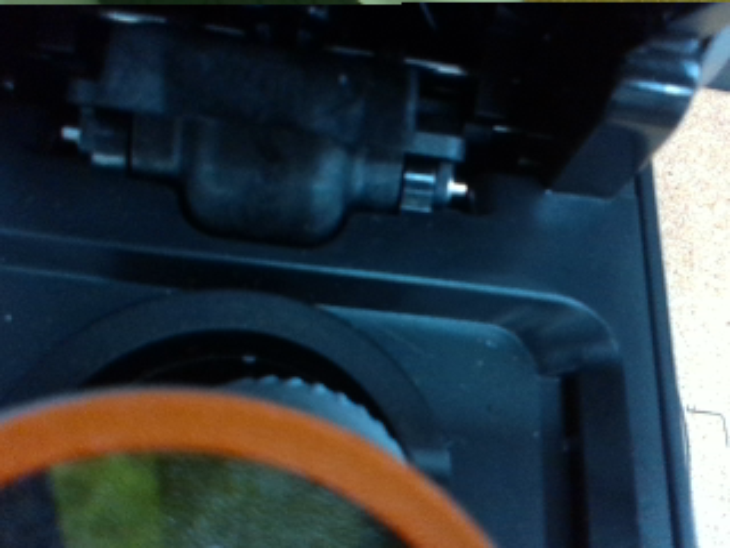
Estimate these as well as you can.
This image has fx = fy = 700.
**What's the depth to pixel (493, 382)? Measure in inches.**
Somewhere near 4.1in.

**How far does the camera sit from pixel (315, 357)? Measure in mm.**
94mm or so.

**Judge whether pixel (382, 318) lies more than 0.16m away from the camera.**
nope

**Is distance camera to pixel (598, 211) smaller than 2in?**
nope

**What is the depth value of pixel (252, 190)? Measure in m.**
Approximately 0.094m.

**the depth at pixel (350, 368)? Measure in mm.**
I'd estimate 92mm.

